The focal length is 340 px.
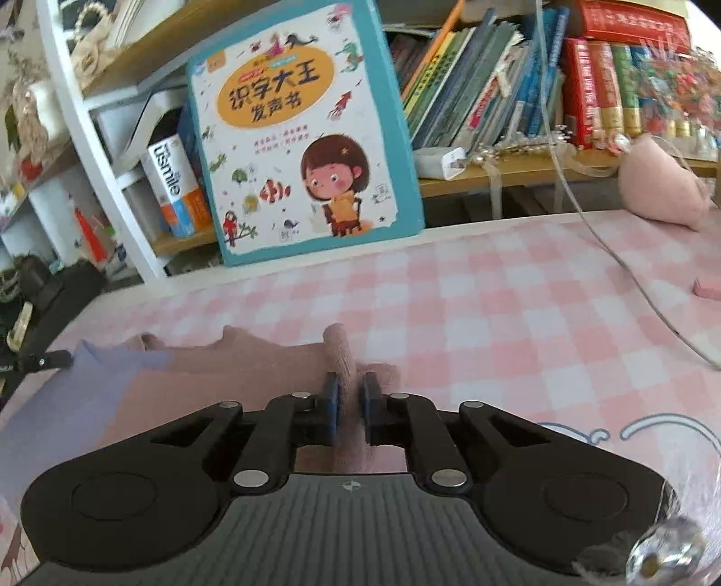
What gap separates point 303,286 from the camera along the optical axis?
0.997 feet

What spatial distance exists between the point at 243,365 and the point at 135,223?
0.372m

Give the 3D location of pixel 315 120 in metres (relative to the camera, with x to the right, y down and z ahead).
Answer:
(-0.035, -0.183, 0.304)

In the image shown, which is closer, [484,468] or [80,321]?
[484,468]

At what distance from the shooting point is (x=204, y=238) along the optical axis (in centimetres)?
42.3

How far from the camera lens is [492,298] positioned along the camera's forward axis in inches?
8.53

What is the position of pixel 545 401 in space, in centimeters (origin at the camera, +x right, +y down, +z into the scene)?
(9.8, 5.0, 14.3)

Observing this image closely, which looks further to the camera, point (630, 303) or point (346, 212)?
point (346, 212)

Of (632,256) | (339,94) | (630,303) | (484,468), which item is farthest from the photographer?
(339,94)

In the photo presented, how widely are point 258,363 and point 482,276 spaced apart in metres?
0.169

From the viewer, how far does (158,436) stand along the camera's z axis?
0.067 metres

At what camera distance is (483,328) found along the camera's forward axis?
0.197 m

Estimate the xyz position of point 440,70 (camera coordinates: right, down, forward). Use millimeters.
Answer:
(100, -253, 297)

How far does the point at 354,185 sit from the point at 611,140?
310 millimetres

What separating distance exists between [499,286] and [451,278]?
0.039m

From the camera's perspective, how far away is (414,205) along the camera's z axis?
0.311 m

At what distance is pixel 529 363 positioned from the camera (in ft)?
0.539

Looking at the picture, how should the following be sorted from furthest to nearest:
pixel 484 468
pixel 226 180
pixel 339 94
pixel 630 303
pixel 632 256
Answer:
pixel 226 180
pixel 339 94
pixel 632 256
pixel 630 303
pixel 484 468

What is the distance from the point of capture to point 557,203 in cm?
29.0

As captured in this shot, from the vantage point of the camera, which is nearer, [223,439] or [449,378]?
[223,439]

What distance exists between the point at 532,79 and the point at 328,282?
0.324 meters

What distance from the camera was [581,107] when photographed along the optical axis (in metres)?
0.271

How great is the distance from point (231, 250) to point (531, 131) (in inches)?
15.18
